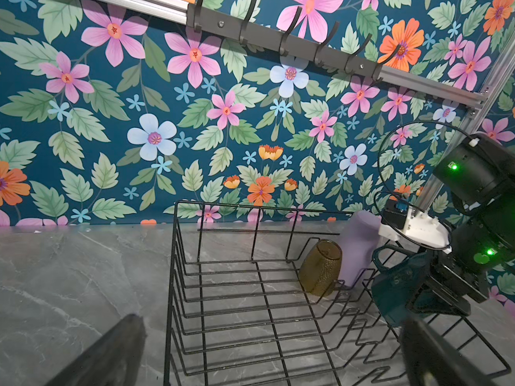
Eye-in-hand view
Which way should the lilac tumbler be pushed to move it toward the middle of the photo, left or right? left
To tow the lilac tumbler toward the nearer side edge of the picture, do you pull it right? yes
